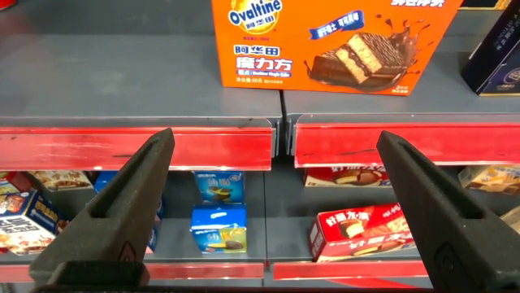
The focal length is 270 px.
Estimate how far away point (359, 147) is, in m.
0.230
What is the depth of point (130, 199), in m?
0.082
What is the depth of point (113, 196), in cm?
8.3
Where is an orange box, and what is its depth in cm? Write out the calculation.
Position in the image: (325, 45)
Edge pixels: (217, 48), (436, 48)
Apparent span = 436 - 217 = 219 px
Physical span ≈ 17.1 cm
Depth = focal length * physical span / apparent span = 270 * 17.1 / 219 = 21.1 cm
